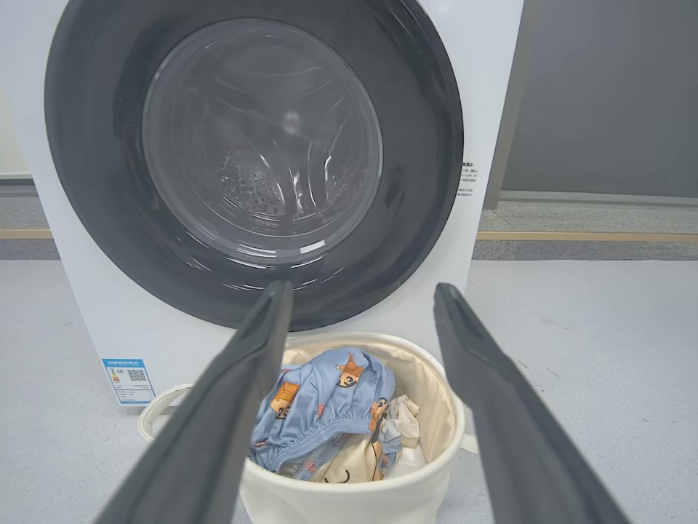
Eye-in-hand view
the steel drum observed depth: 506 mm
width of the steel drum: 313 mm
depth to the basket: 489 mm
